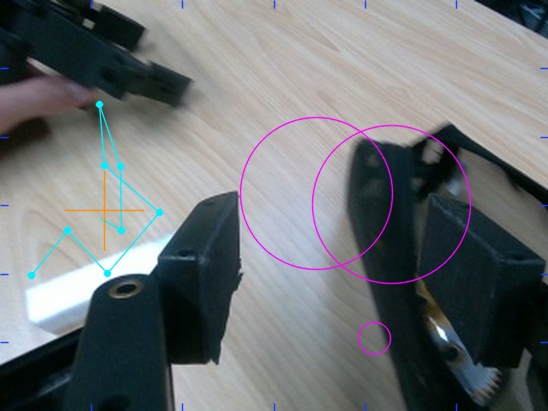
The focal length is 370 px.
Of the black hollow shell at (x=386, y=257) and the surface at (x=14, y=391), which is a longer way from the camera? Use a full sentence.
Between the black hollow shell at (x=386, y=257) and the surface at (x=14, y=391), the one lying at greater depth is the black hollow shell at (x=386, y=257).
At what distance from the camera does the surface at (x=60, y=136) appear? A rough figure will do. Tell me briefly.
The surface at (x=60, y=136) is at a depth of 275 mm.
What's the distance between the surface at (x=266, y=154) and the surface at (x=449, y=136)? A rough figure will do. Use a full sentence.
The real-world distance between the surface at (x=266, y=154) and the surface at (x=449, y=136) is approximately 123 mm.
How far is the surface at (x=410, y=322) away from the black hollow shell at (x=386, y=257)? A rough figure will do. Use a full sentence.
The Euclidean distance from the surface at (x=410, y=322) to the black hollow shell at (x=386, y=257) measures 28 mm.
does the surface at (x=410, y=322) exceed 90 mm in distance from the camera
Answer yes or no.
Yes.
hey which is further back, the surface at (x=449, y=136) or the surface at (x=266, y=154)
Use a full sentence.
Of the surface at (x=449, y=136) and the surface at (x=266, y=154), the one with the larger depth is the surface at (x=266, y=154).
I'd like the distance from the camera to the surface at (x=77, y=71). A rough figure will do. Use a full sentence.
The range from the camera to the surface at (x=77, y=71) is 226 mm.
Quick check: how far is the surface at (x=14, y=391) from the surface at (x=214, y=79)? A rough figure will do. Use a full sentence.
The surface at (x=14, y=391) and the surface at (x=214, y=79) sit about 288 mm from each other.
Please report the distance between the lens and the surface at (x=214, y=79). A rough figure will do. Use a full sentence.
The surface at (x=214, y=79) has a depth from the camera of 314 mm.
